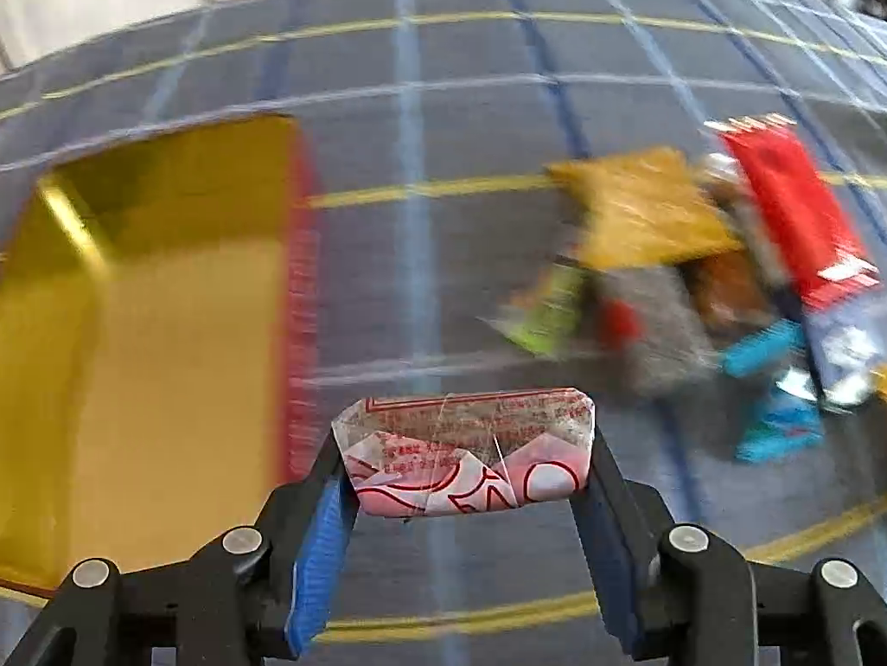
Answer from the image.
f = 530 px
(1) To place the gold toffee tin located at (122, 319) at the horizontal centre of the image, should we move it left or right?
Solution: right
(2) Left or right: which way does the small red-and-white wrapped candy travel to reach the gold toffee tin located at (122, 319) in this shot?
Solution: left
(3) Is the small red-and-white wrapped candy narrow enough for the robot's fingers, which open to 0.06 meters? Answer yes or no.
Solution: yes
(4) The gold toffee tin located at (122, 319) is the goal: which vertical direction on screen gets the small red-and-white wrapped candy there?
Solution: up
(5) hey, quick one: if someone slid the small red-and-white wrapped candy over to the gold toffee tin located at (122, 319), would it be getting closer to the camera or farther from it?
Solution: farther
